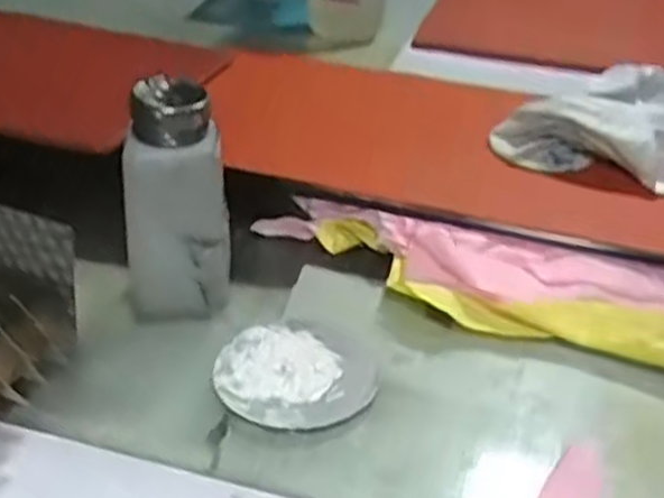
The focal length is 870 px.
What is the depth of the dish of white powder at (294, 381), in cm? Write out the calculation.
Endpoints: (211, 376), (377, 376)
Real span ≈ 8.8 cm
Apparent span = 377 - 211 = 166 px
Depth = focal length × real span / apparent span = 870 × 8.8 / 166 = 46.1 cm
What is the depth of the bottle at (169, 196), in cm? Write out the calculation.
Endpoints: (166, 75), (182, 317)
Real span ≈ 13.2 cm
Apparent span = √((182 - 166)² + (317 - 75)²) = 243 px
Depth = focal length × real span / apparent span = 870 × 13.2 / 243 = 47.3 cm
